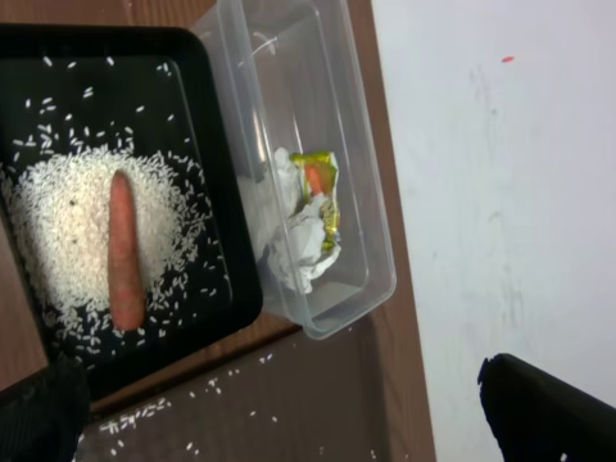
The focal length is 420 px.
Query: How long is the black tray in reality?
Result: 276 millimetres
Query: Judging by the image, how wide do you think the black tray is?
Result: 185 millimetres
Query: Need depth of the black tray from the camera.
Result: 376 millimetres
